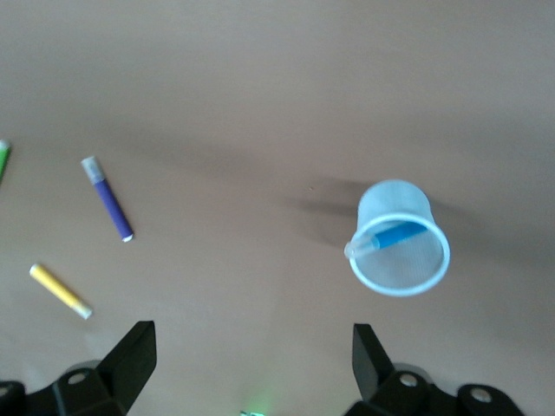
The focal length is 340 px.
- Please report the distance between the lens and the spot at pixel (88, 373). Use inches. Roughly is fine. Tell me briefly.
- 4 inches.
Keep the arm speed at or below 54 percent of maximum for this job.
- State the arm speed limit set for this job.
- The arm speed limit is 54 percent of maximum.
- Find the difference in distance from the camera, the spot at pixel (104, 325) versus the cup at (395, 207). Use inches. Roughly is fine. Tell me briefly.
- It's 13 inches farther away.
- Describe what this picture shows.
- A light blue cup with a blue marker in it sits on a plain pale surface, with purple, yellow and green markers to the left and two black gripper fingers at the bottom.
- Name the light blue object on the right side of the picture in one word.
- Cup
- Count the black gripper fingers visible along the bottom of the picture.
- Two fingers
- Please report the distance between the lens and the spot at pixel (229, 224). Use inches. Roughly is fine. Tell me briefly.
- Roughly 18 inches from the viewpoint.
